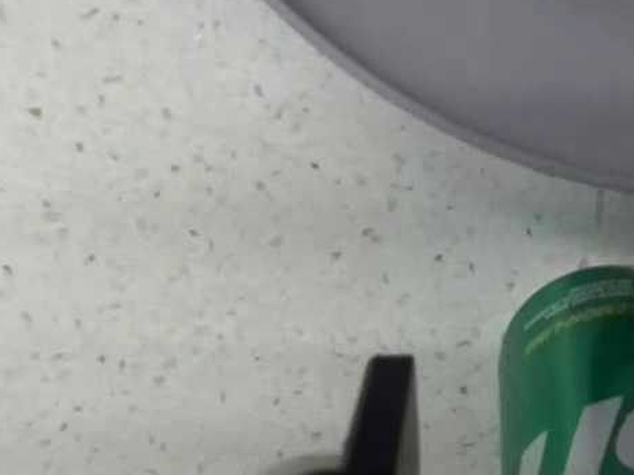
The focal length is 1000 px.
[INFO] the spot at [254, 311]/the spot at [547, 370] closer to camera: the spot at [547, 370]
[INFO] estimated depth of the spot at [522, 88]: 21.3 centimetres
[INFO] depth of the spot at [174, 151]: 24.2 centimetres
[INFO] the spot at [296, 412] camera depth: 26.7 centimetres
